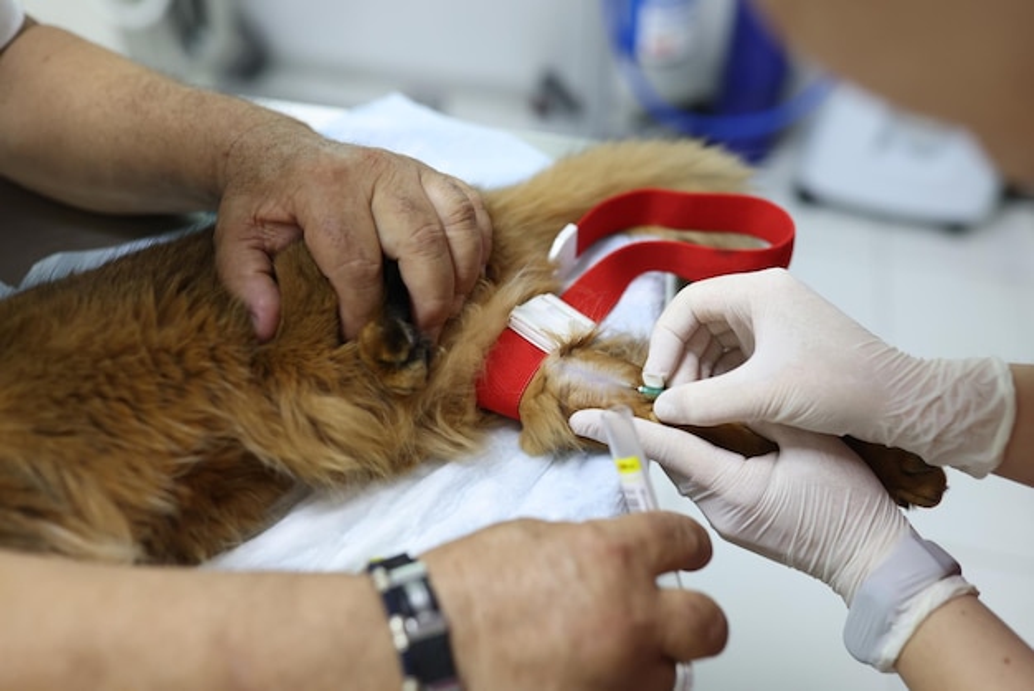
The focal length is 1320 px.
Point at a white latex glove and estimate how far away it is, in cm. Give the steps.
Pixel: (811, 526)
Endpoints: (583, 410), (943, 602)
Size in the image = √((943 − 583)² + (602 − 410)²) = 408 px
Physical size ≈ 20.8 cm
Depth = focal length × physical size / size in the image = 1320 × 20.8 / 408 = 67.3 cm
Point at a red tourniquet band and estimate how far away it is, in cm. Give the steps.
Pixel: (643, 260)
Endpoints: (478, 382), (758, 197)
Size in the image = √((758 − 478)² + (382 − 197)²) = 336 px
Physical size ≈ 20.1 cm
Depth = focal length × physical size / size in the image = 1320 × 20.1 / 336 = 79.0 cm
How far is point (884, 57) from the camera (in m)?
0.48
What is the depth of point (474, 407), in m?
0.71
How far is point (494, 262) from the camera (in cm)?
75.8
